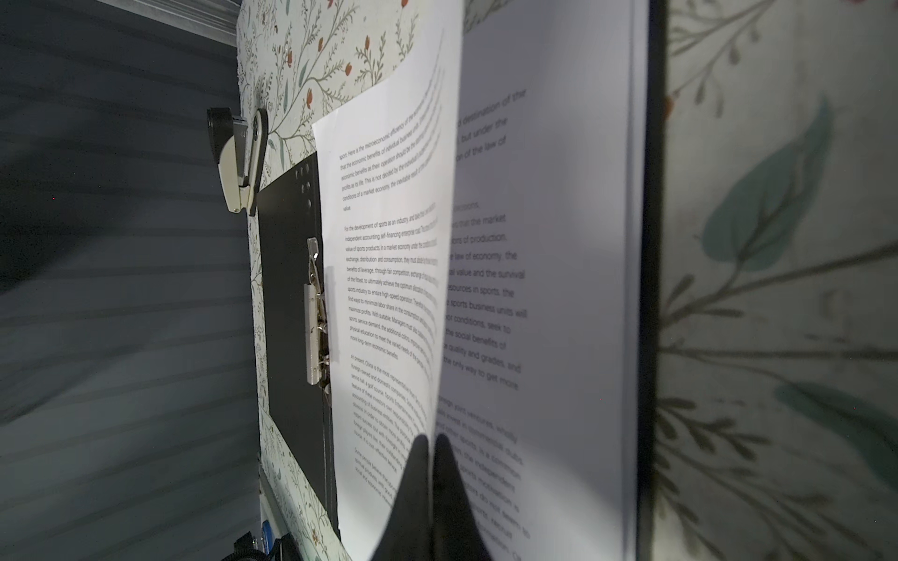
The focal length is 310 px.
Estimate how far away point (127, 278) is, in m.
0.483
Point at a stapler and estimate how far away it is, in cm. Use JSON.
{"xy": [238, 139], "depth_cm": 39.4}
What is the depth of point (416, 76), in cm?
15.5
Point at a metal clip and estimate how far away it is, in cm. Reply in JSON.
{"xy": [316, 314], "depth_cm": 24.1}
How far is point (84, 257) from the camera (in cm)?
45.3
